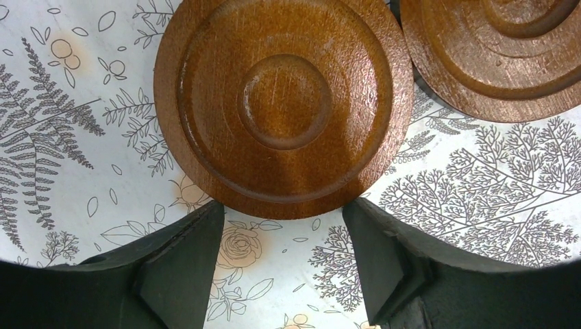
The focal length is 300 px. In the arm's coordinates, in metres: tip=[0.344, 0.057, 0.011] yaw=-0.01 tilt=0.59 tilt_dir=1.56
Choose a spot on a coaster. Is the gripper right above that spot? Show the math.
Coaster: at (283, 80)
Going straight down, the gripper lands at: (287, 204)
Gap right in the image ≈ -0.002 m
Gap up in the image ≈ 0.060 m
Image right, in the arm's axes = (cos(yaw), sin(yaw)) = (cos(-0.01), sin(-0.01)) = (1.000, -0.010)
Image up, in the arm's axes = (-sin(yaw), cos(yaw)) = (0.010, 1.000)
Move = gap right * image right + gap up * image up = -0.002 * (1.000, -0.010) + 0.060 * (0.010, 1.000) = (-0.001, 0.060) m
Goal = tip + move = (0.344, 0.057) + (-0.001, 0.060) = (0.343, 0.117) m
Length of the move = sqrt((-0.001)^2 + 0.060^2) = 0.060 m
Lined up (within 0.02 m)? 0.060 >= 0.02, so no
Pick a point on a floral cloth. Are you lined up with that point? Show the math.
Floral cloth: at (479, 183)
Going straight down, the gripper lands at: (287, 204)
Gap right in the image ≈ 0.098 m
Gap up in the image ≈ 0.011 m
Image right, in the arm's axes = (cos(yaw), sin(yaw)) = (cos(-0.01), sin(-0.01)) = (1.000, -0.010)
Image up, in the arm's axes = (-sin(yaw), cos(yaw)) = (0.010, 1.000)
Move = gap right * image right + gap up * image up = 0.098 * (1.000, -0.010) + 0.011 * (0.010, 1.000) = (0.098, 0.010) m
Goal = tip + move = (0.344, 0.057) + (0.098, 0.010) = (0.442, 0.067) m
Length of the move = sqrt(0.098^2 + 0.010^2) = 0.099 m
Lined up (within 0.02 m)? 0.099 >= 0.02, so no
